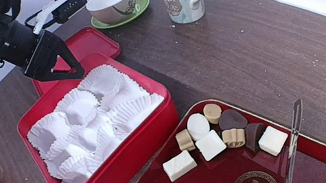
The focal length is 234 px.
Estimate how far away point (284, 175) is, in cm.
22.8
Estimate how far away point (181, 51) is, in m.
0.399
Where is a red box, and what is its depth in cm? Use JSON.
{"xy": [136, 152], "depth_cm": 26.6}
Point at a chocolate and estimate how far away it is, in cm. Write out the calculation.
Pixel: (210, 145)
Endpoints: (201, 152), (220, 138)
Span in the image = √((220 - 201)² + (152 - 138)²) = 24 px
Actual span ≈ 2.8 cm
Distance from the camera = focal length × actual span / span in the image = 234 × 2.8 / 24 = 27.3 cm
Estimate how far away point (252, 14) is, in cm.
41.3
